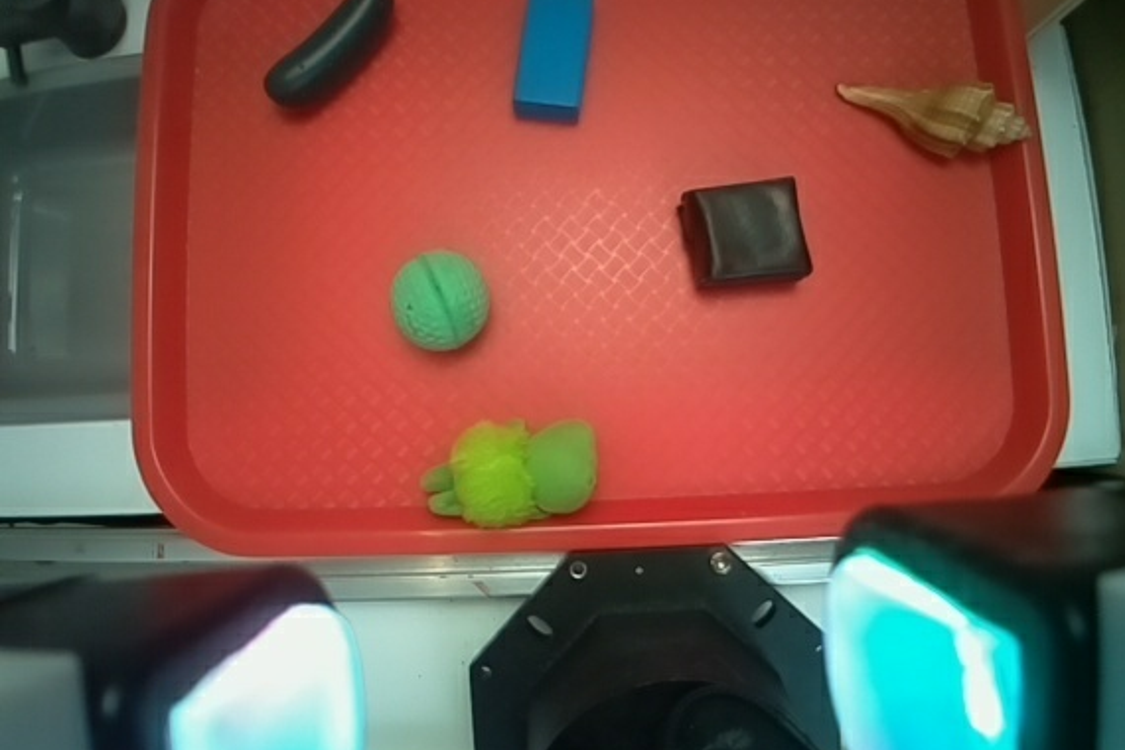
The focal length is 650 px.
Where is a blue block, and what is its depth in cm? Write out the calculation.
Position in the image: (555, 52)
Edges: (522, 47), (588, 57)
Size in pixels = √((588 - 522)² + (57 - 47)²) = 67 px
Real size ≈ 2.9 cm
Depth = focal length × real size / size in pixels = 650 × 2.9 / 67 = 28.1 cm
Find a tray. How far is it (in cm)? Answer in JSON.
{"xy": [595, 427], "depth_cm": 28.6}
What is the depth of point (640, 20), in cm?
29.9
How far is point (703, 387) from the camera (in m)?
0.288
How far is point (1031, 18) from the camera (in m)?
0.287
